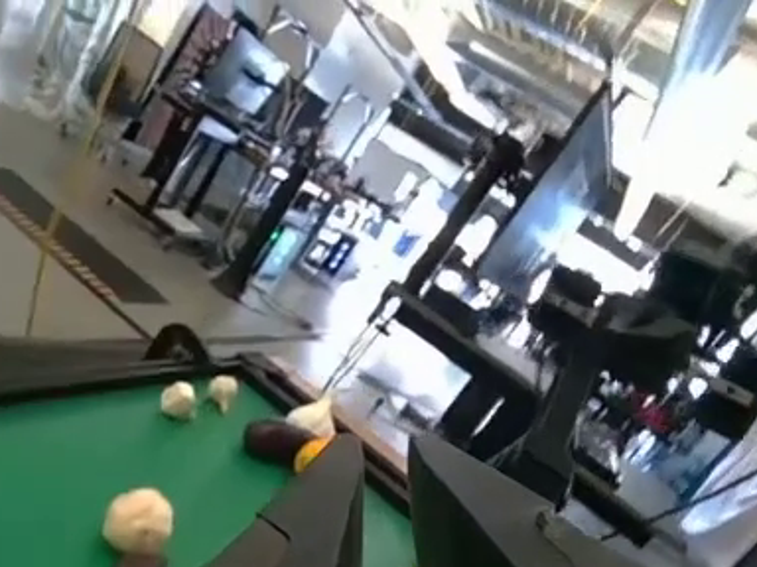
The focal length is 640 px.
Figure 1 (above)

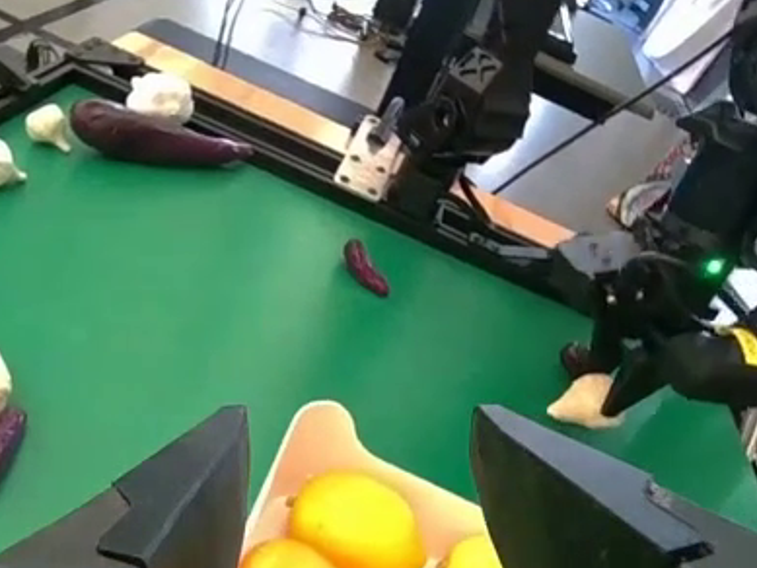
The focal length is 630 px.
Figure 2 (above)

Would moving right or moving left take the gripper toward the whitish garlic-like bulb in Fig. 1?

left

